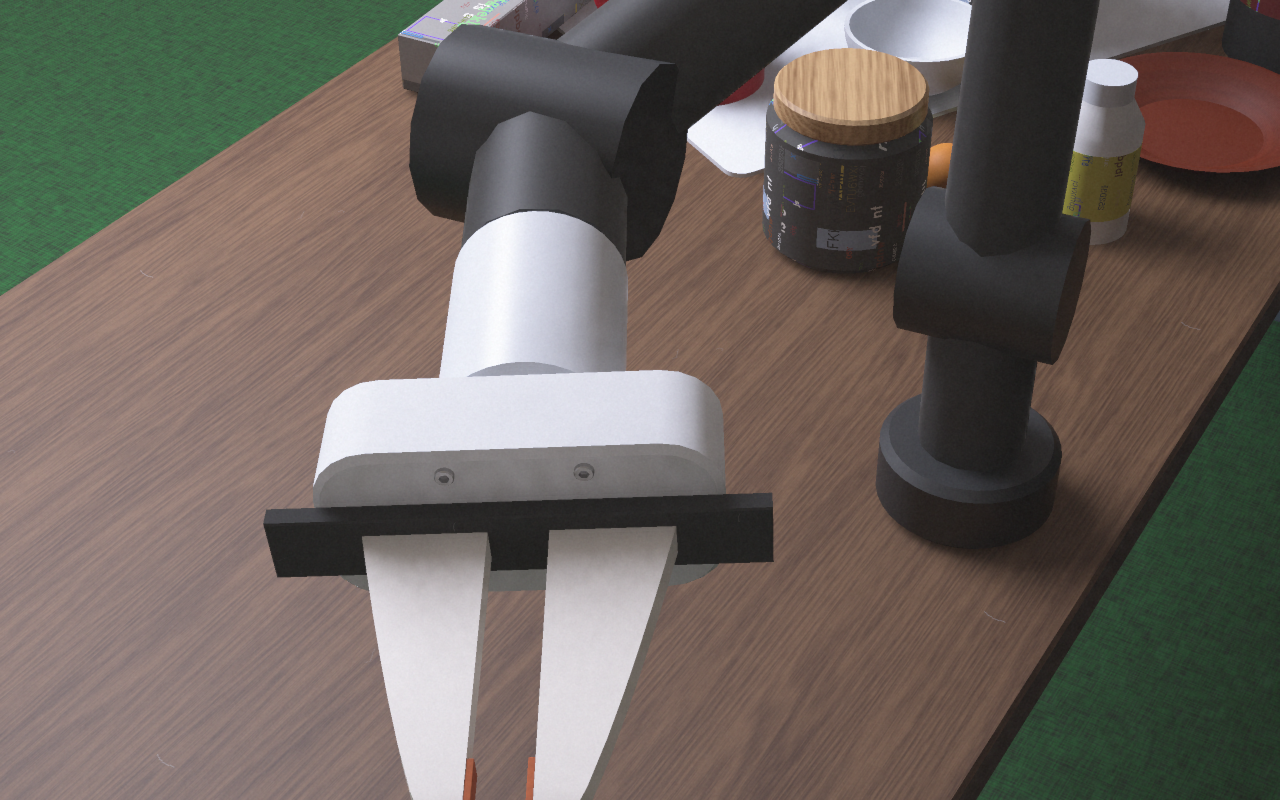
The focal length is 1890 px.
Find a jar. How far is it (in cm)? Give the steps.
Pixel: (845, 158)
Edge pixels: (842, 273), (852, 48)
Apparent span = √((852 − 842)² + (273 − 48)²) = 225 px
Actual span ≈ 12.2 cm
Depth = focal length × actual span / apparent span = 1890 × 12.2 / 225 = 102.5 cm
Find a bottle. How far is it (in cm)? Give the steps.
Pixel: (1106, 150)
Edge pixels: (1090, 244), (1122, 62)
Apparent span = √((1122 − 1090)² + (244 − 62)²) = 185 px
Actual span ≈ 10.1 cm
Depth = focal length × actual span / apparent span = 1890 × 10.1 / 185 = 103.2 cm
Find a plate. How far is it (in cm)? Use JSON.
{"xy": [1207, 113], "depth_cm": 115.0}
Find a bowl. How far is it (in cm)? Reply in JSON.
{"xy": [915, 35], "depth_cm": 120.4}
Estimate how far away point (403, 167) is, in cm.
111.7
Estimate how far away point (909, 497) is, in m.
0.848
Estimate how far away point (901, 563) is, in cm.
84.7
